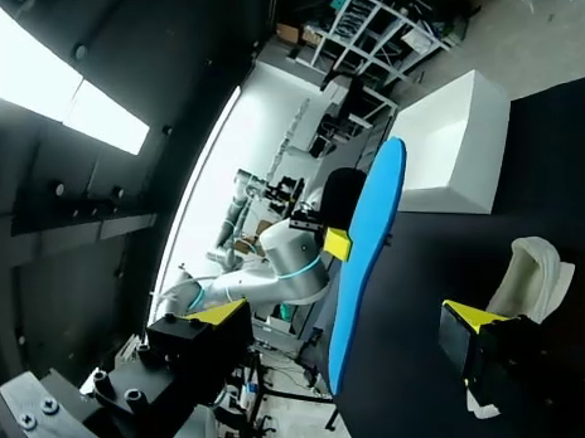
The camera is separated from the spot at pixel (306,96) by 4717 millimetres.
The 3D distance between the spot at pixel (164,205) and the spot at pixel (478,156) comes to 5094 millimetres.
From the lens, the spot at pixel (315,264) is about 508 millimetres away.
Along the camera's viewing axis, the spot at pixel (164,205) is 4652 millimetres out.
